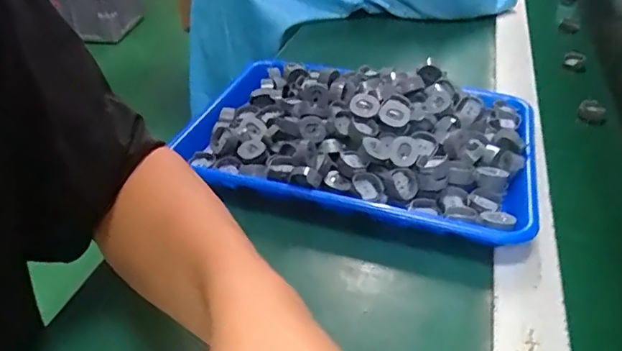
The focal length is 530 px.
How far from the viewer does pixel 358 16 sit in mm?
910

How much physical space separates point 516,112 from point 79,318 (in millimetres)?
464

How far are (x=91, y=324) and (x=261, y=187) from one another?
0.566ft

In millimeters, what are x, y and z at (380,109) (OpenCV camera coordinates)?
(66, -62, 500)

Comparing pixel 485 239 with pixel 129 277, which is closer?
pixel 129 277

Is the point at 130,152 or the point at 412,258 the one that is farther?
the point at 412,258

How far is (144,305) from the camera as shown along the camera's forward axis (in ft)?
1.203

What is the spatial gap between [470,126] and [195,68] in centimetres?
76.2

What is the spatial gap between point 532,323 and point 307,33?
0.643 metres

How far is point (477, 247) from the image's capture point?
1.413 ft

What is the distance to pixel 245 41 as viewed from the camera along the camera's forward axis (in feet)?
3.098

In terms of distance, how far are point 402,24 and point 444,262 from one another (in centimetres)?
56.0

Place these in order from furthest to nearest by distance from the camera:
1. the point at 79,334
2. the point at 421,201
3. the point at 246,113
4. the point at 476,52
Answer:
the point at 476,52, the point at 246,113, the point at 421,201, the point at 79,334

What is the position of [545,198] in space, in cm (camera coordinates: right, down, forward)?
(21.5, 2.1, 48.3)

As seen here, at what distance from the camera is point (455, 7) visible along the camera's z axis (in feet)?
2.919

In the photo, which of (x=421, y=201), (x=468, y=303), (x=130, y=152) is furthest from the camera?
(x=421, y=201)

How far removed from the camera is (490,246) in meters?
0.427

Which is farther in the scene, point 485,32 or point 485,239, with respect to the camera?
point 485,32

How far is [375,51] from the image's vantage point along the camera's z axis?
0.868 meters

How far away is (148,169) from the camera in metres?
0.339

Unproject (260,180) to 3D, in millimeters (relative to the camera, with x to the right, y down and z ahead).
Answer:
(-44, 5, 458)

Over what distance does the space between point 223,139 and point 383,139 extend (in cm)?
15.7

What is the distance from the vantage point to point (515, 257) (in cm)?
42.7
